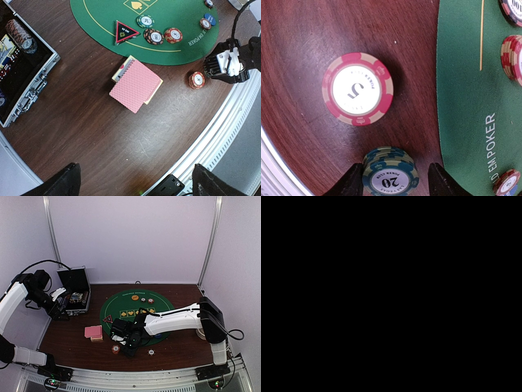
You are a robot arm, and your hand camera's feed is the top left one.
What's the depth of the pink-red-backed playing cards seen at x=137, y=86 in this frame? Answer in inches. 10.4 inches.
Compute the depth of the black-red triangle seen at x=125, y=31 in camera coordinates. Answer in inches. 11.3 inches.
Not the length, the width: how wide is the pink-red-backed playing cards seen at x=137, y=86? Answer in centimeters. 7.4 centimeters.
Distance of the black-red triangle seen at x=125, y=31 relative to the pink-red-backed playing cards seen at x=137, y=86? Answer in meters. 0.136 meters.
